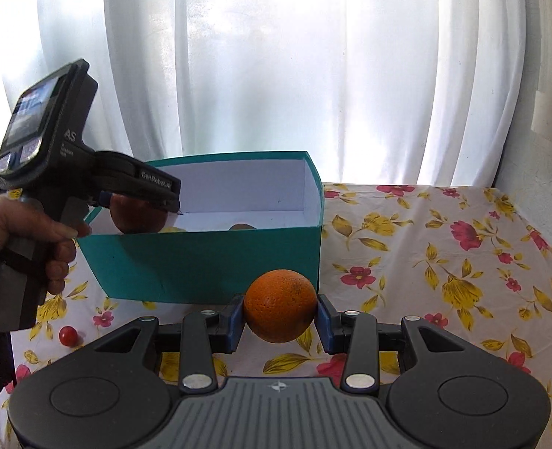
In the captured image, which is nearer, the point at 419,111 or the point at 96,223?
the point at 96,223

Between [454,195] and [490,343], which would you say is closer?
[490,343]

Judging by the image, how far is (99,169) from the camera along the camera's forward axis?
15.8 cm

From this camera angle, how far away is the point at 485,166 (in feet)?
1.640

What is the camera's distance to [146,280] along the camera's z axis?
0.294 metres

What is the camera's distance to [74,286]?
1.102 feet

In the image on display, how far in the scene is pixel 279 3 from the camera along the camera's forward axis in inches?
13.78

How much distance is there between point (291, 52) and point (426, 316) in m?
0.447

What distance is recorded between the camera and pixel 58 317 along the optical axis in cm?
28.6

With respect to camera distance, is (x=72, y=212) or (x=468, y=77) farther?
(x=468, y=77)

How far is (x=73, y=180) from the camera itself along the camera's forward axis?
0.483 feet

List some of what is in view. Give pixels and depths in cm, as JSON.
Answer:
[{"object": "tablecloth", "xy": [440, 262], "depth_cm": 35.2}, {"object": "apple", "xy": [138, 214], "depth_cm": 24.6}, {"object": "small red cherry tomato", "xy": [68, 335], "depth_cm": 24.7}, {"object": "teal box", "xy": [207, 262], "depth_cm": 27.4}]

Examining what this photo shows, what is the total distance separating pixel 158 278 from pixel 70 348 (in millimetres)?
159

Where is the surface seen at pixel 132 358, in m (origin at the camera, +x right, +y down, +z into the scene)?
(-0.038, 0.035, 0.060)

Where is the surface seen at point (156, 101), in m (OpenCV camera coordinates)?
(-0.223, -0.232, 0.450)

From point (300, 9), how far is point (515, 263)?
553mm

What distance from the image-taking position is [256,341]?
0.273 metres

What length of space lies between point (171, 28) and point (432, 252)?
1.849ft
